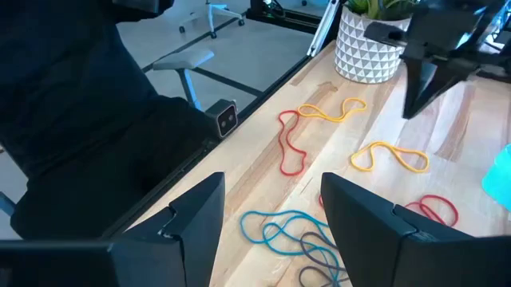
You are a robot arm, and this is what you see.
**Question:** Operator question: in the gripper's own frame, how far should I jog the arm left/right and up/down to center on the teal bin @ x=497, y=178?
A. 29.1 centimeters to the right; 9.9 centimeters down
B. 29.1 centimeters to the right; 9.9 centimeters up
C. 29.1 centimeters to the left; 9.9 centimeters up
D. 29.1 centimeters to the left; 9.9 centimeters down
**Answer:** A

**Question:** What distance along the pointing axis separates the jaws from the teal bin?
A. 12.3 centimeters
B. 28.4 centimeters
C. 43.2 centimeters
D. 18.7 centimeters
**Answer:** D

